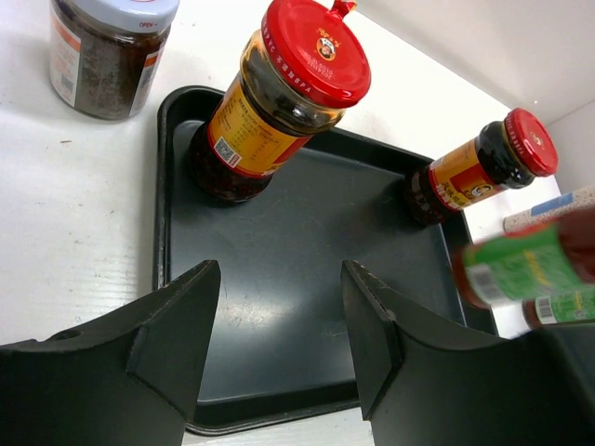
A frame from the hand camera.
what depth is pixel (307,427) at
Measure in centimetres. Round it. 25
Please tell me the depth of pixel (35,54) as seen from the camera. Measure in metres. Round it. 0.24
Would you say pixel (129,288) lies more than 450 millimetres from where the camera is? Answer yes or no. no
